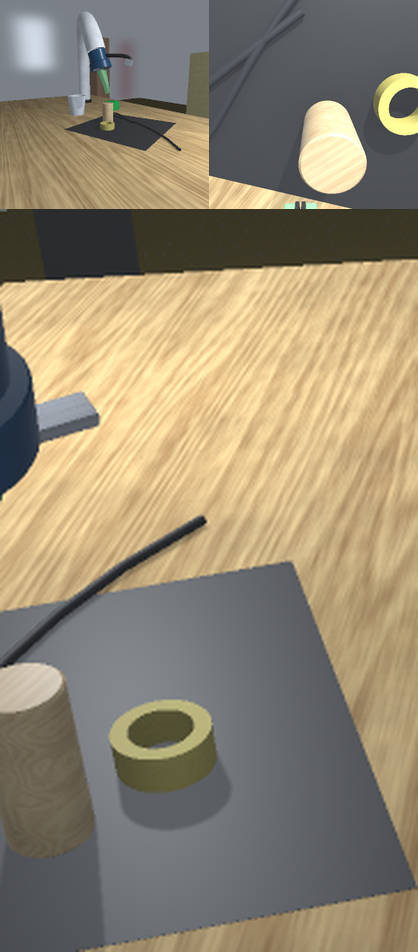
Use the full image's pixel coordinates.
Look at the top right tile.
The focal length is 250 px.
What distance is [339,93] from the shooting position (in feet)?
0.704

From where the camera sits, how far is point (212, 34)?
0.666 feet

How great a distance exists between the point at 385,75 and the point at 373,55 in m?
0.020

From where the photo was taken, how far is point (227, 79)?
0.697 feet

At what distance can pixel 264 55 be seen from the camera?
0.679 feet

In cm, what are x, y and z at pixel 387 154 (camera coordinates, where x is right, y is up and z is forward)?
(7.0, -4.6, 23.0)

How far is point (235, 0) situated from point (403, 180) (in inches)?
8.49

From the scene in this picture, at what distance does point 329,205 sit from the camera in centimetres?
24.6

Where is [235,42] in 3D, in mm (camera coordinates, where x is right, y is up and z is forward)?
(-62, 49, 204)

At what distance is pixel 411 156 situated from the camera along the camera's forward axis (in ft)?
0.754

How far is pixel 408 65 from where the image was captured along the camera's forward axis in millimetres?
208

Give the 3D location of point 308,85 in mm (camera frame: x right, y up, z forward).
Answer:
(-5, 16, 213)

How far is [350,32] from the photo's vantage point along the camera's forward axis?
7.92 inches

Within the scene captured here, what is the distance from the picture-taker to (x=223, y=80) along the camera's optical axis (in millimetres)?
213
